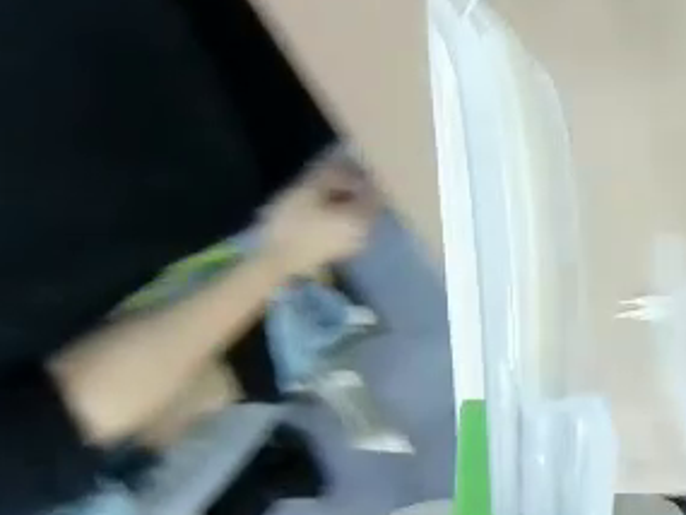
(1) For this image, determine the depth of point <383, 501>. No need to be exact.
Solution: 2.91 m
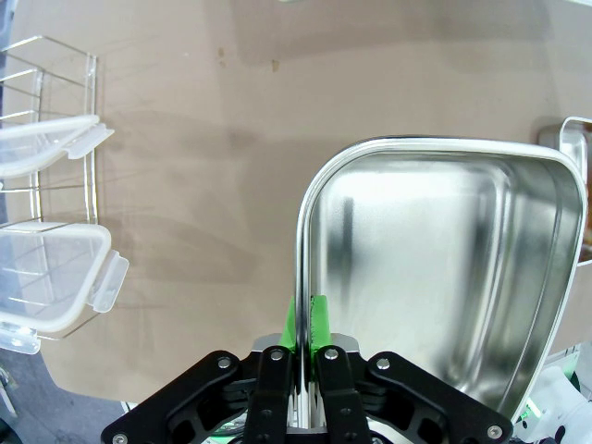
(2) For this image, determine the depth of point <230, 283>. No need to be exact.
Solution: 0.35 m
